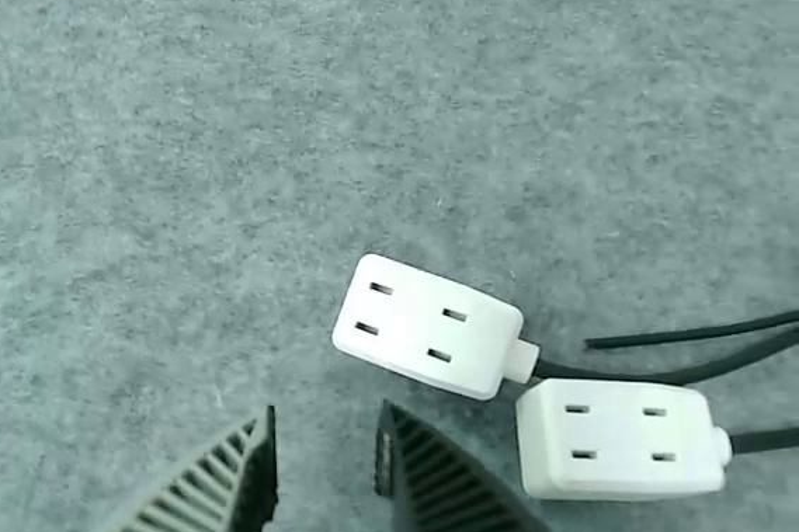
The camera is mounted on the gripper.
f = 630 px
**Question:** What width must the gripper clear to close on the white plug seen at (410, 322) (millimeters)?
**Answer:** 29

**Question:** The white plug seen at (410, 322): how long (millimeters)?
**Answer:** 56

